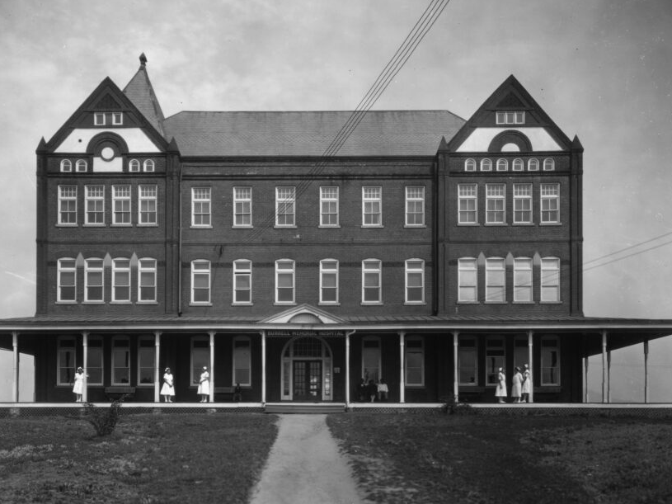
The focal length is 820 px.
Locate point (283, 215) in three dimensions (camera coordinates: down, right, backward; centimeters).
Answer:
(-162, -236, -3656)

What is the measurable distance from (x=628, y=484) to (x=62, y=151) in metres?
27.6

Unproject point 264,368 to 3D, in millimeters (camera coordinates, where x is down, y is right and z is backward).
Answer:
(4485, -2770, -31574)

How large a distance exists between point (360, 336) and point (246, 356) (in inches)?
196

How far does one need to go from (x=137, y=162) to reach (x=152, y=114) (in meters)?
3.58

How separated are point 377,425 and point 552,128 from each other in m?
17.0

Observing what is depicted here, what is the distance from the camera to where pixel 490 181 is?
36.3 meters

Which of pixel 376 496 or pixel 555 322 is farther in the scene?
pixel 555 322

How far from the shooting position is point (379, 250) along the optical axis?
36.5 m

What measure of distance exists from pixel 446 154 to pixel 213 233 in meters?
10.9

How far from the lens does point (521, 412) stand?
30.0 metres

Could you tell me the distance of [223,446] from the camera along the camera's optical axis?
2198 cm

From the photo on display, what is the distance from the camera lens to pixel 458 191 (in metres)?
36.3

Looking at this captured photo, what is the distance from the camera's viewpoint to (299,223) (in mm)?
36520

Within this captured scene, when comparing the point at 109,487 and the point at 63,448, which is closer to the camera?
the point at 109,487

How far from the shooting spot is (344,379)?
35.5 m

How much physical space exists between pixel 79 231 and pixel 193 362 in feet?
25.3

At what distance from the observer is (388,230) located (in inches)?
1438

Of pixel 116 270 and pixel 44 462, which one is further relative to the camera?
pixel 116 270

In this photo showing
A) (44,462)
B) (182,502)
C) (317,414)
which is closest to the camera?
(182,502)

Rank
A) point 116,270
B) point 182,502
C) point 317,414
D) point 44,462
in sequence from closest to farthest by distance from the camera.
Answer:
point 182,502 → point 44,462 → point 317,414 → point 116,270

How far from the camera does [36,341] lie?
35227 mm

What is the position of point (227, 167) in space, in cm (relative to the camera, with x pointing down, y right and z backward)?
(-381, -489, -3659)
